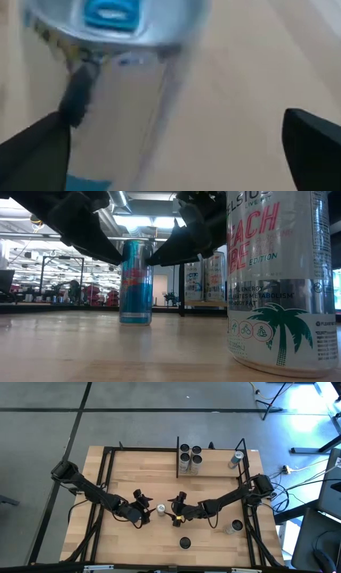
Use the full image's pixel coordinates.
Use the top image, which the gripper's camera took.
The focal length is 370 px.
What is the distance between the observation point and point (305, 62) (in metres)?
0.311

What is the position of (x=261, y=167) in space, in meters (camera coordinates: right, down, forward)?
(0.055, 0.044, 0.237)

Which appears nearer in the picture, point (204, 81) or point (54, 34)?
point (54, 34)

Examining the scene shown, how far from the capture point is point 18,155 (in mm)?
74

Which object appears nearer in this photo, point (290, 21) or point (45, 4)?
point (45, 4)

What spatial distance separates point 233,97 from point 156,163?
0.080 m

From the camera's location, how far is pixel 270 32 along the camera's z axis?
326mm

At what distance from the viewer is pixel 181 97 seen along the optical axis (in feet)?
0.841

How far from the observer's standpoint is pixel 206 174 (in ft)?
0.736

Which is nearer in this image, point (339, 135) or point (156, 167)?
point (339, 135)

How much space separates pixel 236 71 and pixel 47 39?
207mm

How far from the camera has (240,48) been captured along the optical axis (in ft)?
0.994

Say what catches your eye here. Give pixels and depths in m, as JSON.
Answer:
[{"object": "can", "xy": [111, 58], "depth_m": 0.095}]

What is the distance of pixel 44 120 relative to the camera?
0.095 metres

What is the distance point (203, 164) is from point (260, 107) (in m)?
0.067

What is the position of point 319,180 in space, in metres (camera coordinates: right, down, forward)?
(0.035, 0.020, 0.093)

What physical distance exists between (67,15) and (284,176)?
18.5cm

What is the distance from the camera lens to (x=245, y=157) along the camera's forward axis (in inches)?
9.40
